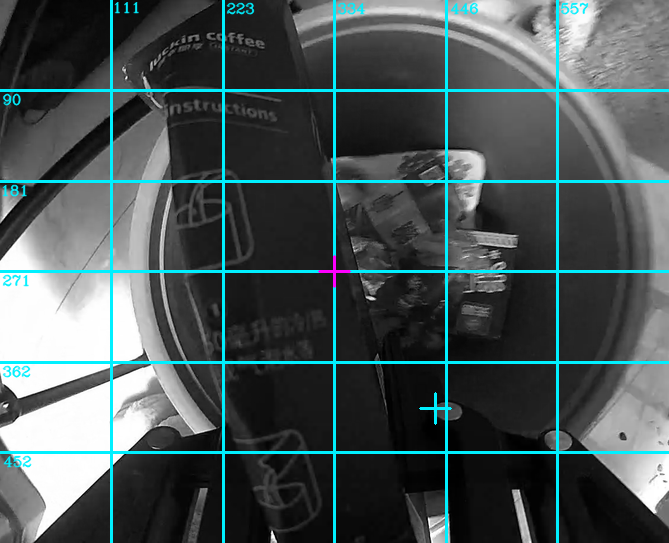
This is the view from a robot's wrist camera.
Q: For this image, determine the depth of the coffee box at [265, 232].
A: 6.1 cm
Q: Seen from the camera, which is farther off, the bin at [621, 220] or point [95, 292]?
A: point [95, 292]
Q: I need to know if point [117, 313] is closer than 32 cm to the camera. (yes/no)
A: no
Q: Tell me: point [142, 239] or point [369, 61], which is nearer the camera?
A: point [142, 239]
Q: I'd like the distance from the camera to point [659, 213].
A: 43.4 cm
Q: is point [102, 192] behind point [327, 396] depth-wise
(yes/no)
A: yes
